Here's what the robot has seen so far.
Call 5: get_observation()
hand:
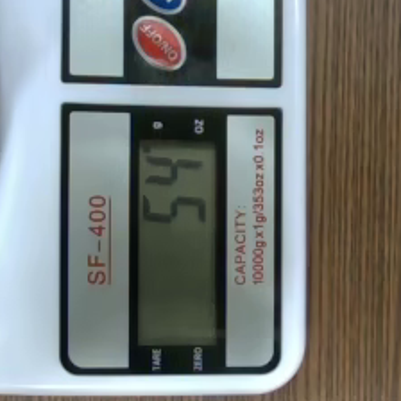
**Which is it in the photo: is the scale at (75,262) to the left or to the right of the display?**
left

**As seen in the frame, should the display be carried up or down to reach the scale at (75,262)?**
down

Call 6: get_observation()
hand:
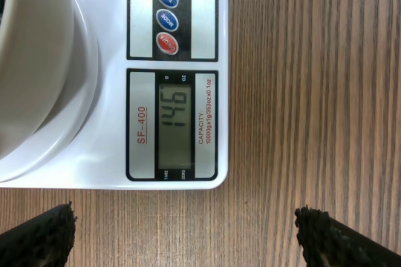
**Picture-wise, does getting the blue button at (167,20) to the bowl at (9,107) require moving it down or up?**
down

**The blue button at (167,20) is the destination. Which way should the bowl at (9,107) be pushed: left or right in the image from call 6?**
right

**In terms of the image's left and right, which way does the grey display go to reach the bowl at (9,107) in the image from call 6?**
left

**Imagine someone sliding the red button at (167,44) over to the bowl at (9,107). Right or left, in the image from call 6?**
left

